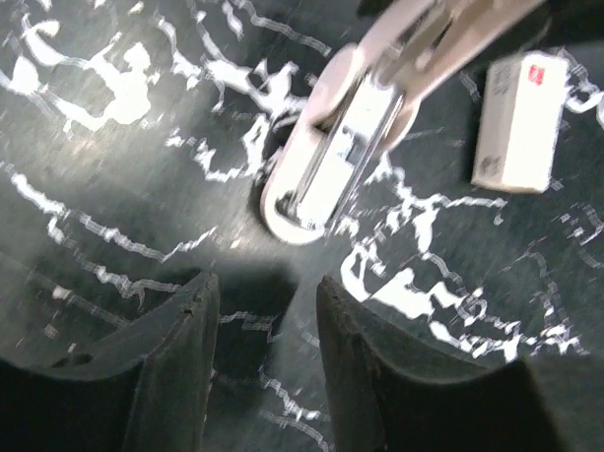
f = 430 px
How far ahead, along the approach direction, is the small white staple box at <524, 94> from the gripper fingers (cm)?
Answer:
7.2 cm
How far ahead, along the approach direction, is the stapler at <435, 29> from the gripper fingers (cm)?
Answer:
3.4 cm
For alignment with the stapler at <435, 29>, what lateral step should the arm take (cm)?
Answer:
4.7 cm right
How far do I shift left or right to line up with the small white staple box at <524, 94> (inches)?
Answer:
4.2 in right
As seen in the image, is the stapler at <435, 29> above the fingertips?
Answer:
yes
